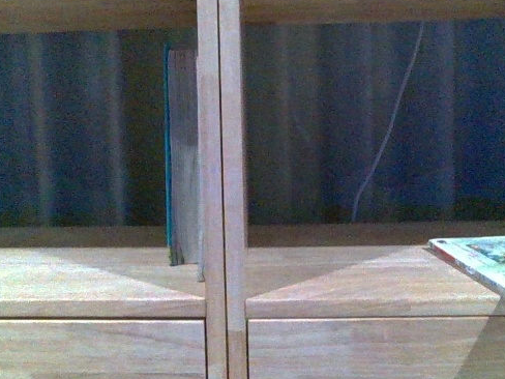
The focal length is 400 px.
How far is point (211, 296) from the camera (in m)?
0.380
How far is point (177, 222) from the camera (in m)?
0.474
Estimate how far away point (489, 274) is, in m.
0.423
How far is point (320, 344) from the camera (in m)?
0.384
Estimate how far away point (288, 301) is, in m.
0.387
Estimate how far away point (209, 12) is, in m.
0.363
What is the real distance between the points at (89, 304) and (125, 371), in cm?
7.3
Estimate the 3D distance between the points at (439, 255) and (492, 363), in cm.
13.0
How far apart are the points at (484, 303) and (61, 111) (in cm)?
70.9
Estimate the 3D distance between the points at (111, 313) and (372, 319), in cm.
24.9
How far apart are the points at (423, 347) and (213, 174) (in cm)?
25.5
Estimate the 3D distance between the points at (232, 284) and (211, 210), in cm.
7.3
